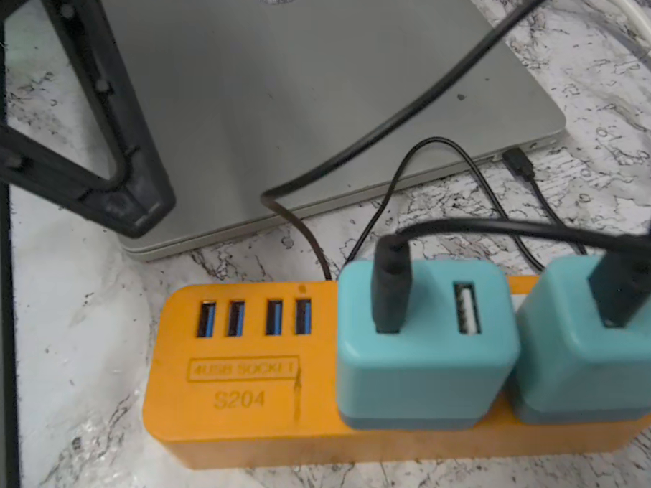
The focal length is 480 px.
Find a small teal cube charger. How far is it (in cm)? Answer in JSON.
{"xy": [425, 377], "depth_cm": 11.0}
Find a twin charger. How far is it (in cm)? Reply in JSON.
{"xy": [616, 332], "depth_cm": 10.9}
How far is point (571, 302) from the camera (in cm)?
11.3
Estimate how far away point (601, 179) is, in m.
0.238
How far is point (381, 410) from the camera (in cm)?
12.4
